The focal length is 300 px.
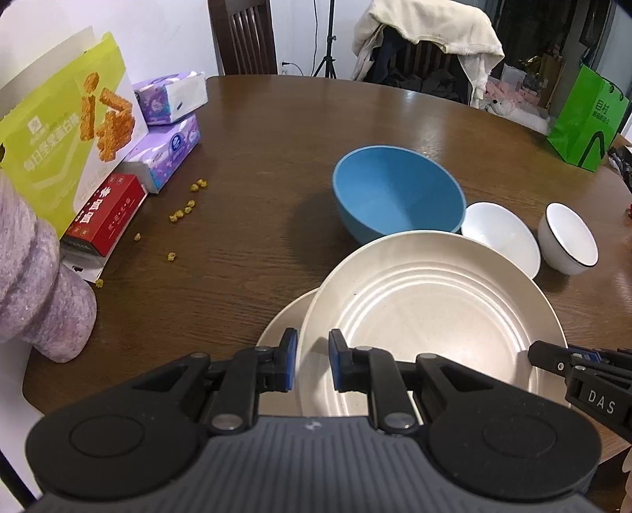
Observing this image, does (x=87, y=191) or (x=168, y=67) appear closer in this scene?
(x=87, y=191)

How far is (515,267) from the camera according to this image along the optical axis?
7.25 inches

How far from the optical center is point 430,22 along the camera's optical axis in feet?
2.875

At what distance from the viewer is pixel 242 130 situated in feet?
1.516

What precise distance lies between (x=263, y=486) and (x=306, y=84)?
69.8 cm

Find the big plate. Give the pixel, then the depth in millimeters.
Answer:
(430, 311), 187 millimeters

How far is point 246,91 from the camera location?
55.3cm

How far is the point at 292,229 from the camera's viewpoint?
346 mm

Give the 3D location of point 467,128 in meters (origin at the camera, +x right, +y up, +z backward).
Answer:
(0.327, 0.289, -0.523)

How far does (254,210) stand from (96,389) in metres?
0.285

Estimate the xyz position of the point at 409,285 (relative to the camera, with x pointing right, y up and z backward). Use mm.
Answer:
(64, -16, -193)

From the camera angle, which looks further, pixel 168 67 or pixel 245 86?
pixel 245 86

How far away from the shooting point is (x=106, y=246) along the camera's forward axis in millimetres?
280

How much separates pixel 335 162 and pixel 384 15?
100.1cm

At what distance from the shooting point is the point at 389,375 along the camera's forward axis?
3.23 inches

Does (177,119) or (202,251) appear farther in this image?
(177,119)

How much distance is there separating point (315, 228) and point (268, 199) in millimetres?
77

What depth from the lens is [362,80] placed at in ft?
3.846

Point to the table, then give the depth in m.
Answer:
(257, 157), 0.419 m
